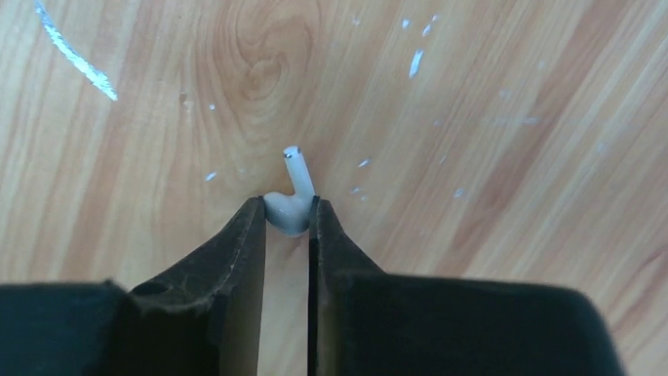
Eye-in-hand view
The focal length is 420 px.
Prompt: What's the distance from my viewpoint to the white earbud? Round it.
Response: Roughly 6 in from the viewpoint.

